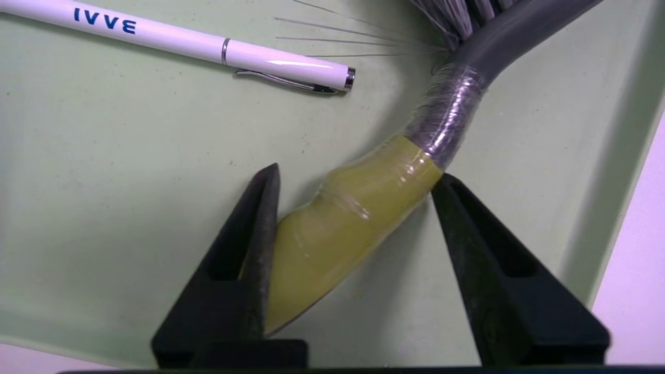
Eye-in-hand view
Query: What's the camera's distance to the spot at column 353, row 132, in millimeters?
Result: 130 millimeters
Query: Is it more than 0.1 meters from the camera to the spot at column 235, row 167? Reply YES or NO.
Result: YES
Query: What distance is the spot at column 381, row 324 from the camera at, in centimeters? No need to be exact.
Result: 14 centimeters
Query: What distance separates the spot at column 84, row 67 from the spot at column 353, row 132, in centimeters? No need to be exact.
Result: 10 centimeters
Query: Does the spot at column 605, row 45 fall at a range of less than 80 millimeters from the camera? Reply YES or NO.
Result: NO
